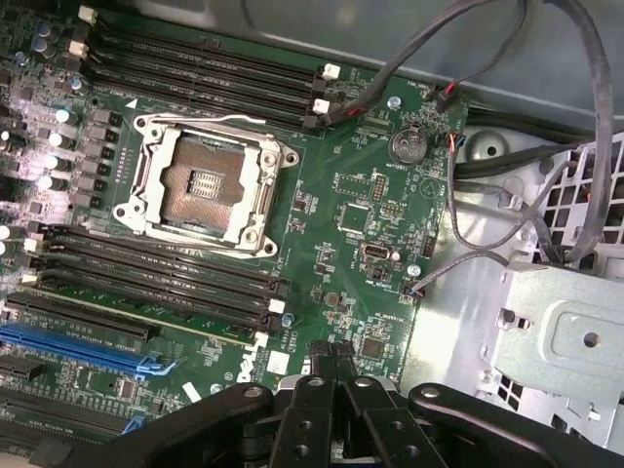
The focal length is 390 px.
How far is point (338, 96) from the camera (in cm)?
23.1
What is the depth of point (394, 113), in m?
0.231
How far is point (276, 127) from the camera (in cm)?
23.1
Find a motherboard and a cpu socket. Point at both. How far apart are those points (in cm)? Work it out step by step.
Motherboard: at (196, 231), depth ≈ 23.2 cm
Cpu socket: at (207, 173), depth ≈ 23.2 cm
Gap across the image ≈ 3.6 cm
Depth gap = 23.2 − 23.2 = 0.0 cm
Distance = √(gap across the image² + depth gap²) = √(3.6² + 0.0²) = 3.6 cm
